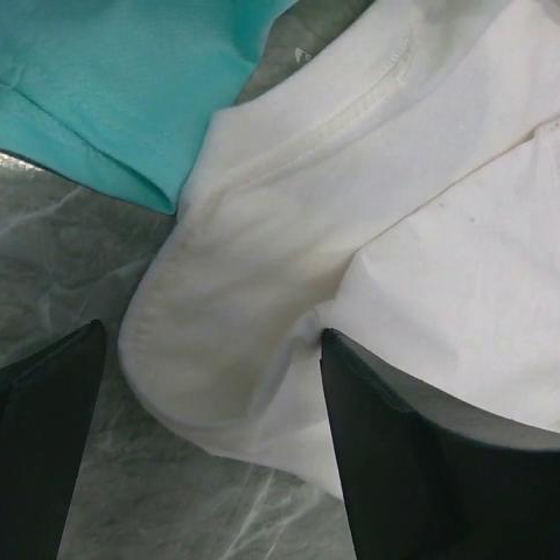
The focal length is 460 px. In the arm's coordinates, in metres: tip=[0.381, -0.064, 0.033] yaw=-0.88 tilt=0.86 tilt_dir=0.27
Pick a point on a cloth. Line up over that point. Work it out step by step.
Cloth: pixel (406, 198)
Going straight down, the gripper lands at: (187, 324)
Offset right in the picture ≈ 0.102 m
Offset up in the picture ≈ 0.049 m
Picture right, in the arm's axes = (cos(yaw), sin(yaw)) = (cos(-0.88), sin(-0.88)) = (0.637, -0.771)
Picture up, in the arm's axes = (-sin(yaw), cos(yaw)) = (0.771, 0.637)
Move = offset right × picture right + offset up × picture up = 0.102 × (0.637, -0.771) + 0.049 × (0.771, 0.637) = (0.103, -0.047) m
New position = tip + move = (0.381, -0.064) + (0.103, -0.047) = (0.484, -0.111) m
Length of the move = √(0.103² + (-0.047)²) = 0.113 m
Lined up already (within 0.02 m)? 0.113 ≥ 0.02, so no
